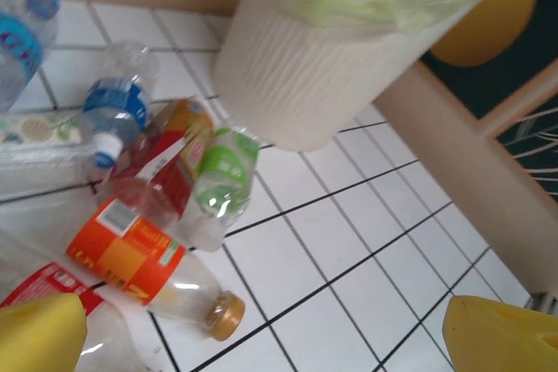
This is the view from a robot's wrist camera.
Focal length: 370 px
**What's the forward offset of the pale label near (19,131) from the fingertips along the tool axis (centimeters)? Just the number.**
21.0

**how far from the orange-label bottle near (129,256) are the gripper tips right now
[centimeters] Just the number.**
21.1

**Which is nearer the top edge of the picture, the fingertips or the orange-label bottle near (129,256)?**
the orange-label bottle near (129,256)

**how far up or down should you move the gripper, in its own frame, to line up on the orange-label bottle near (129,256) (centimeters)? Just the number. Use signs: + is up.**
-10.4

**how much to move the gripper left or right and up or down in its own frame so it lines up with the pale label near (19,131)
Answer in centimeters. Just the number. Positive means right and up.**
(-19.6, -2.4)

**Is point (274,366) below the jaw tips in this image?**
yes

